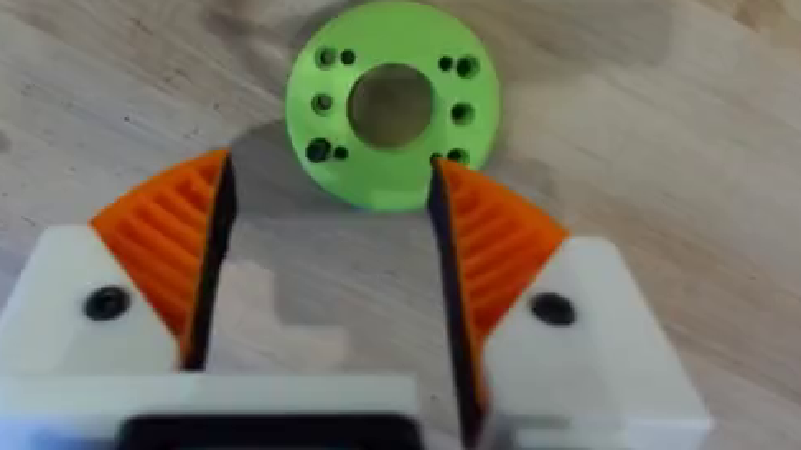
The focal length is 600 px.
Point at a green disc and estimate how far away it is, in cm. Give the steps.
Pixel: (394, 104)
Edge pixels: (304, 165), (478, 41)
Size in the image = sqrt((478 - 304)^2 + (165 - 41)^2) = 214 px
True size ≈ 8.9 cm
Depth = focal length * true size / size in the image = 600 * 8.9 / 214 = 25.0 cm
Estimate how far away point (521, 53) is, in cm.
26.7
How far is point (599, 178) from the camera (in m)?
0.272
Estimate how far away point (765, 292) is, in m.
0.275
